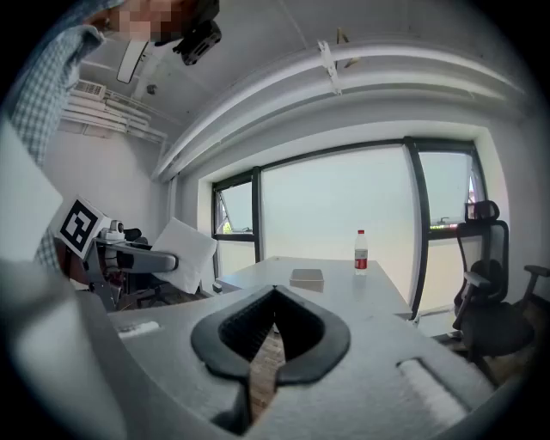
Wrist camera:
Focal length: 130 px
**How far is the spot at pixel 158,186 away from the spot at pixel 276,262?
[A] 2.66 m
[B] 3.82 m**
A

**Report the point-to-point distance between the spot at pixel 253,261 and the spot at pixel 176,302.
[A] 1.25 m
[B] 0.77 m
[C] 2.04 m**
A

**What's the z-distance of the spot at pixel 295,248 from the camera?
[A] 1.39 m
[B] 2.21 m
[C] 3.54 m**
A

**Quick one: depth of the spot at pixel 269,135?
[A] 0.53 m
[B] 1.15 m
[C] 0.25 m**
B

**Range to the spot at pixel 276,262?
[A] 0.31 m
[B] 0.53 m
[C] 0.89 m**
C

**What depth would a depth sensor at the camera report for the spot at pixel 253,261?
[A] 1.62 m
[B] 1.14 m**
A

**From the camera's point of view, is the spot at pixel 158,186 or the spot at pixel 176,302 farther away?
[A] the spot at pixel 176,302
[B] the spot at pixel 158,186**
B

